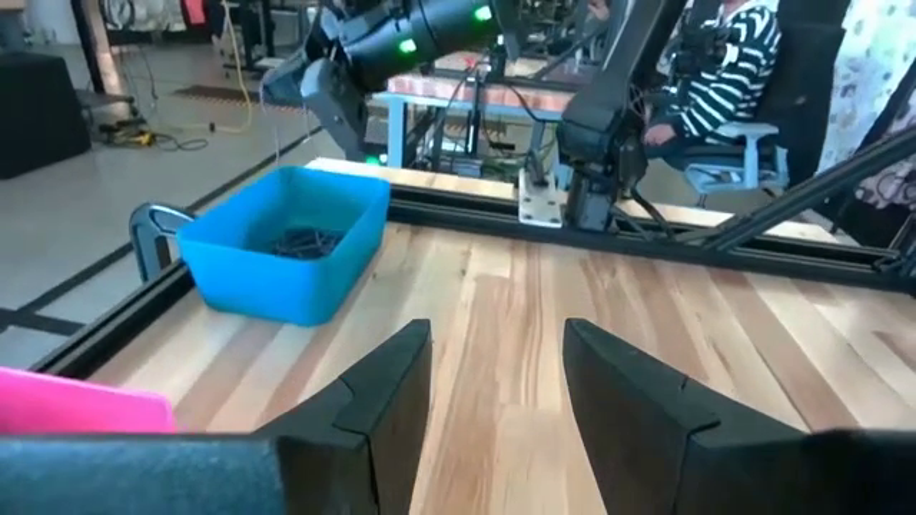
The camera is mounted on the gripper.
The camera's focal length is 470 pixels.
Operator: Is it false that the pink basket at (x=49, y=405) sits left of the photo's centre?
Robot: no
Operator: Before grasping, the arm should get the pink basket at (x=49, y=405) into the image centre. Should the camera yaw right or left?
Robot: left
